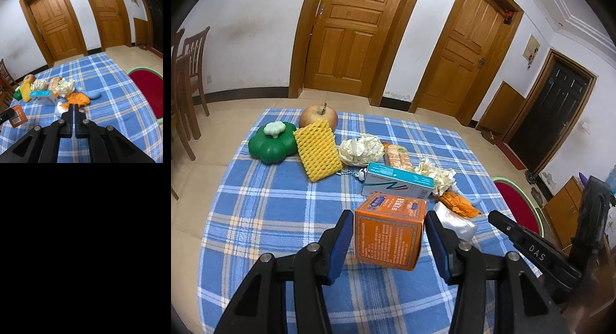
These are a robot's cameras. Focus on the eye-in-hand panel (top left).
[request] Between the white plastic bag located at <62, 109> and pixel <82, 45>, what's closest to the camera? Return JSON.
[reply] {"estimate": "white plastic bag located at <62, 109>"}
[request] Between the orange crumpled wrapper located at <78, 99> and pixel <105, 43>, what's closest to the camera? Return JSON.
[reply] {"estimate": "orange crumpled wrapper located at <78, 99>"}
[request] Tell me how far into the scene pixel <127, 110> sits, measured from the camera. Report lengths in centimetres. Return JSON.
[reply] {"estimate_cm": 14.8}
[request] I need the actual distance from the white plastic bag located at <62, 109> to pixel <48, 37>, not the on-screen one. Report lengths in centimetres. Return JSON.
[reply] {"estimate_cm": 194.9}
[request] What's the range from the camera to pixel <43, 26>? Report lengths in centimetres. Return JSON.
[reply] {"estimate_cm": 133.3}
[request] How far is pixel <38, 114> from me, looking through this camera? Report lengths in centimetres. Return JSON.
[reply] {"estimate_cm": 19.8}
